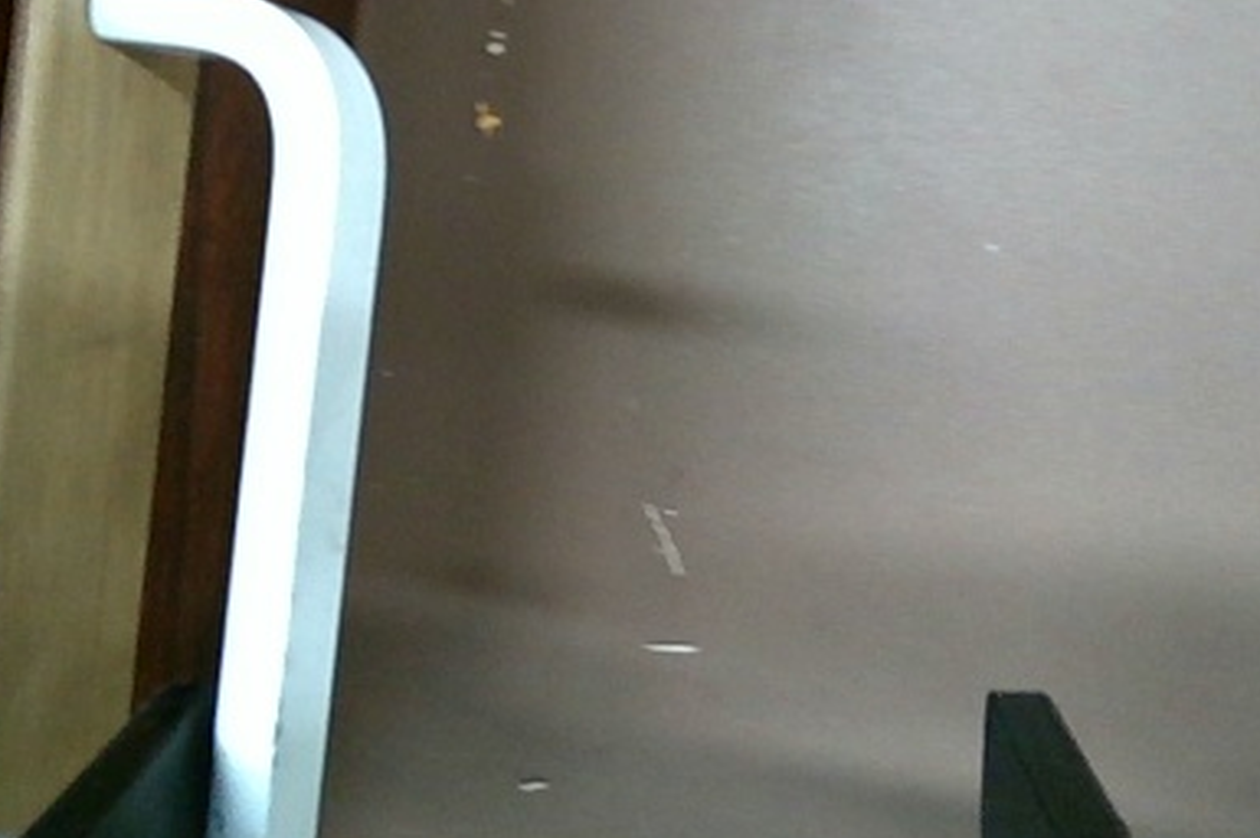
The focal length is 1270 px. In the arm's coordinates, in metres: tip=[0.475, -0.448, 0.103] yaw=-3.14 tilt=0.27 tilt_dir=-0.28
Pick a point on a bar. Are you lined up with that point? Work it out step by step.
Bar: at (309, 423)
Where the gripper would land: (781, 518)
Gap right in the image ≈ -0.024 m
Gap up in the image ≈ 0.043 m
Image right, in the arm's axes = (cos(yaw), sin(yaw)) = (cos(-3.14), sin(-3.14)) = (-1.000, -0.002)
Image up, in the arm's axes = (-sin(yaw), cos(yaw)) = (0.002, -1.000)
Move = gap right × image right + gap up × image up = -0.024 × (-1.000, -0.002) + 0.043 × (0.002, -1.000) = (0.024, -0.043) m
Goal = tip + move = (0.475, -0.448) + (0.024, -0.043) = (0.499, -0.491) m
Length of the move = √(0.024² + (-0.043)²) = 0.049 m
Lined up (within 0.02 m)? 0.049 ≥ 0.02, so no
